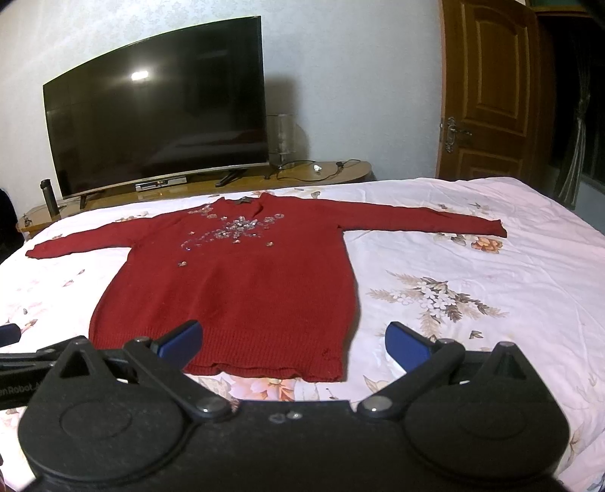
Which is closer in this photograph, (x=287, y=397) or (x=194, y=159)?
(x=287, y=397)

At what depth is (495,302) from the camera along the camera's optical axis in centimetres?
35.2

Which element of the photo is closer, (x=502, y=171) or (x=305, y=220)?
(x=305, y=220)

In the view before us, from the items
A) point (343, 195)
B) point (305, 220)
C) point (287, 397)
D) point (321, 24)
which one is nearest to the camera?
point (287, 397)

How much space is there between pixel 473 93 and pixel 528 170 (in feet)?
2.31

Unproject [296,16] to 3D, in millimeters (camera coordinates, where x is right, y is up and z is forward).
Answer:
(6, 1254, 1072)

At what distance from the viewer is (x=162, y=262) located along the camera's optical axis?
0.48 m

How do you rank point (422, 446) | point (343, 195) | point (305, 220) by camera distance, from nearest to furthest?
point (422, 446), point (305, 220), point (343, 195)

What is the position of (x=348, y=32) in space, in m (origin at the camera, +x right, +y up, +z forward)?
(0.282, 1.192, 1.129)

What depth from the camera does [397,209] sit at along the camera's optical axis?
0.65 m

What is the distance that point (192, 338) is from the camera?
117mm

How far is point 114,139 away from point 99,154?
11.6cm

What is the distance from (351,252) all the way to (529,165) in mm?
1822

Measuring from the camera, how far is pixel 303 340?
31.7 centimetres

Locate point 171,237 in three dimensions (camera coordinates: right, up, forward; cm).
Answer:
(-27.3, 4.2, 57.9)

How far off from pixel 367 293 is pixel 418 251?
170mm

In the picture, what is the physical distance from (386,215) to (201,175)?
94.0 centimetres

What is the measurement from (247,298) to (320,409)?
34.2cm

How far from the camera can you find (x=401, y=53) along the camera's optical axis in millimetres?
1186

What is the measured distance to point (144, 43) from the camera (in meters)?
0.83

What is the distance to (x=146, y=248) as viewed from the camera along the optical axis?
0.54 metres

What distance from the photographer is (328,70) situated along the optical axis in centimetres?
125.0

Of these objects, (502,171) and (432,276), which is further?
(502,171)
